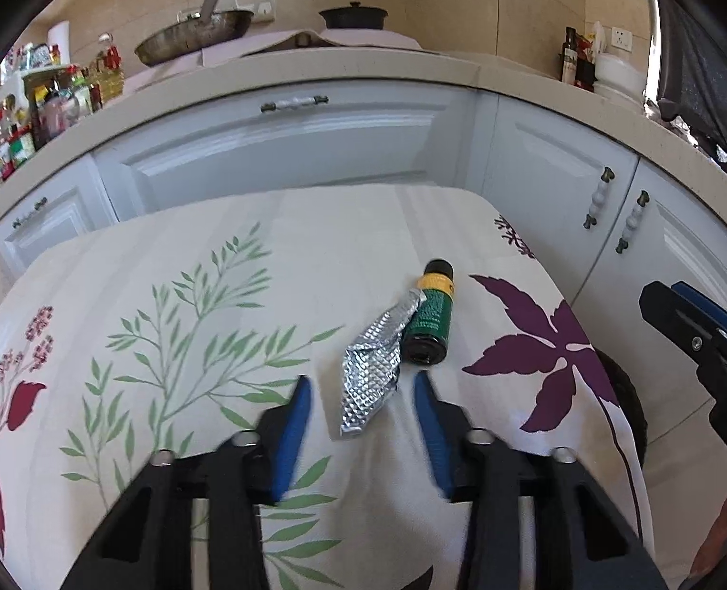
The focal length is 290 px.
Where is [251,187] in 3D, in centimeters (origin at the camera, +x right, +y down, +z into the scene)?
(-21.3, -20.9, 50.5)

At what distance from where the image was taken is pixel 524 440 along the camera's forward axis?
0.11m

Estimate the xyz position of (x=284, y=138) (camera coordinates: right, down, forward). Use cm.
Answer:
(-14.3, -28.9, 46.8)

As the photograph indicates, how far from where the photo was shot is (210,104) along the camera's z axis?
364mm

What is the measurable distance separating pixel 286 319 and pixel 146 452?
116 millimetres

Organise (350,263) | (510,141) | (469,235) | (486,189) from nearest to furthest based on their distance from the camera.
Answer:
(350,263)
(469,235)
(510,141)
(486,189)

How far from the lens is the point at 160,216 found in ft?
0.94

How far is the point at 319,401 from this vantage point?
133 mm

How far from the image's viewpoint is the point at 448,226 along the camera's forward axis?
251 millimetres

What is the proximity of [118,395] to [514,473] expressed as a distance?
202 millimetres

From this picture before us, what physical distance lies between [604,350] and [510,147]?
1.492 feet

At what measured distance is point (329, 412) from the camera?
0.424 ft

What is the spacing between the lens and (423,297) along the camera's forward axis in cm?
15.4

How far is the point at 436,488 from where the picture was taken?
0.10m

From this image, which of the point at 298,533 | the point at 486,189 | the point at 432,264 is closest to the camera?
the point at 298,533

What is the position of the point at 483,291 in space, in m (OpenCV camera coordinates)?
(0.082, -0.003, 0.189)

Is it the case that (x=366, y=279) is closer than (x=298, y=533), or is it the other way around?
(x=298, y=533)

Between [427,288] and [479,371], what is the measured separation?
0.05 metres

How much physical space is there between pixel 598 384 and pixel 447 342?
0.11 meters

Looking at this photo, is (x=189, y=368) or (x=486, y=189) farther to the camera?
(x=486, y=189)

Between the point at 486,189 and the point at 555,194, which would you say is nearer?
the point at 555,194

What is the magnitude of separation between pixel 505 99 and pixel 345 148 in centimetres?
36.3

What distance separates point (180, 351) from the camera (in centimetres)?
15.1
